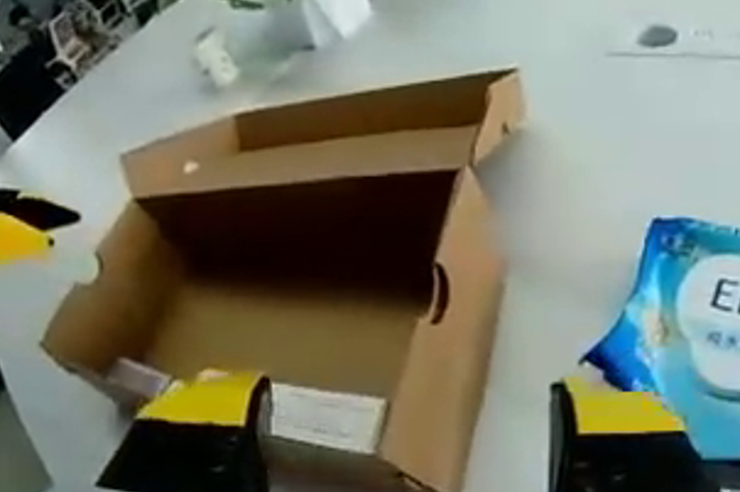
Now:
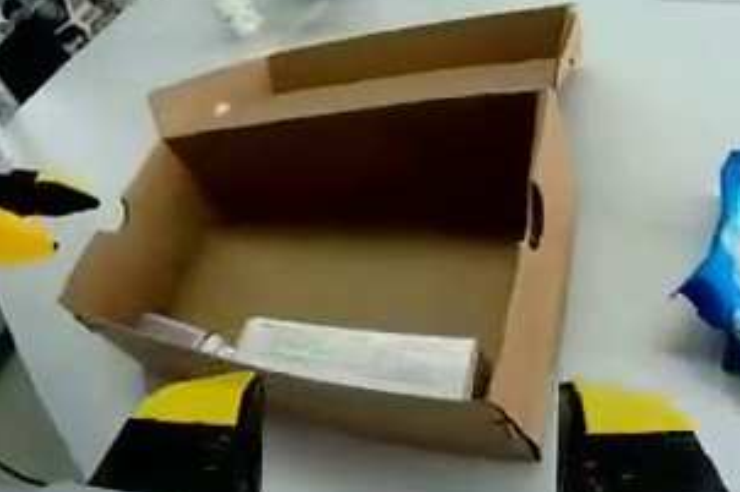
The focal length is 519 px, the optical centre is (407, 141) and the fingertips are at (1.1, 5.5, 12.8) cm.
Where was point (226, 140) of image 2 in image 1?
[190, 202]
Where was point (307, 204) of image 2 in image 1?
[263, 262]
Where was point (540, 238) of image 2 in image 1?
[444, 312]
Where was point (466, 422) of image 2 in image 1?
[376, 470]
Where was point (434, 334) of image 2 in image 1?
[353, 392]
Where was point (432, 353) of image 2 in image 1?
[346, 410]
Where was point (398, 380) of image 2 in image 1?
[315, 431]
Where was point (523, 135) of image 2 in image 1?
[439, 214]
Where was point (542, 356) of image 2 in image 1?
[446, 415]
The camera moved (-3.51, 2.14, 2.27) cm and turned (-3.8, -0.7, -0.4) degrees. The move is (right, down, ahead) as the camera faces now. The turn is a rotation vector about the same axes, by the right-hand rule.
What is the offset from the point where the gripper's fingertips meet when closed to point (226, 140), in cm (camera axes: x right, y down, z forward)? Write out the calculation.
Match in image 1: (190, 202)
Lens distortion: too large to triangulate
Estimated depth ≈ 34.8 cm
Right of the camera ≈ -12.7 cm
Down from the camera ≈ 0.0 cm
Offset = (right, down, depth) - fingertips = (-12.7, 0.0, 34.8) - (1.1, 5.5, 12.8) = (-13.8, -5.5, 22.0) cm
Is that point where the fingertips would close? no
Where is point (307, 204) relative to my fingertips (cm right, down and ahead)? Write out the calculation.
Match in image 1: (263, 262)
Lens distortion: too large to triangulate
Estimated depth ≈ 36.5 cm
Right of the camera ≈ -7.2 cm
Down from the camera ≈ 4.5 cm
Offset = (right, down, depth) - fingertips = (-7.2, 4.5, 36.5) - (1.1, 5.5, 12.8) = (-8.3, -1.0, 23.7) cm
Is that point where the fingertips would close? no
